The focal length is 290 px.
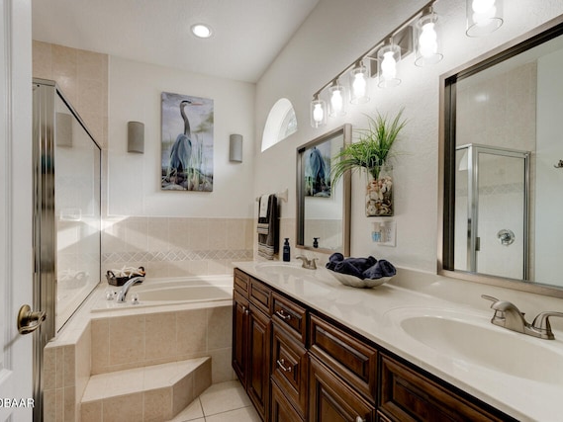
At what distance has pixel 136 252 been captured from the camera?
303 centimetres

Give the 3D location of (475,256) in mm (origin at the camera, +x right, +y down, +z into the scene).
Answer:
(712, 168, 1100)

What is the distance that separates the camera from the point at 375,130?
62.8 inches

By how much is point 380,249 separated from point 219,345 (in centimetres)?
148

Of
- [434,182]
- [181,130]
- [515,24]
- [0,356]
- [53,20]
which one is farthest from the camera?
[181,130]

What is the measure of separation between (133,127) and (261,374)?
2.62 m

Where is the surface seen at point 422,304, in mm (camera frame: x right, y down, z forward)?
(521, 350, 1104)

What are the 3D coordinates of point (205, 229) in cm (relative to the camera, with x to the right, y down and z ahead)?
(-88, 22, 332)

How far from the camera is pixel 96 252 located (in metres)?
2.73

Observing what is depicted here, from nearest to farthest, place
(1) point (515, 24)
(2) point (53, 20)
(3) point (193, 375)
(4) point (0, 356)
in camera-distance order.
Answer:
(4) point (0, 356) < (1) point (515, 24) < (3) point (193, 375) < (2) point (53, 20)

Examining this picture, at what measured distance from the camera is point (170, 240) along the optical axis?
3.16m

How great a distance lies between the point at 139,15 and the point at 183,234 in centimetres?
206

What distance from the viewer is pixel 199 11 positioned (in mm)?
2263

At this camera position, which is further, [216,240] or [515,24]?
[216,240]

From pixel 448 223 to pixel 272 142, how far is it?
7.38 feet

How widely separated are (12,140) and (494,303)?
54.4 inches

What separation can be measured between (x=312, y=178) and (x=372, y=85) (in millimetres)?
772

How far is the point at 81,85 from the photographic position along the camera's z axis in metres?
2.83

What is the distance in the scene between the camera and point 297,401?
1.21 metres

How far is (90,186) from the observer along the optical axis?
8.05 feet

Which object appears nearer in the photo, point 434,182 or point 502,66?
point 502,66

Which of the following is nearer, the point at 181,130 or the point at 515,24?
the point at 515,24

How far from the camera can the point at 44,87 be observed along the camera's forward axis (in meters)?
1.46
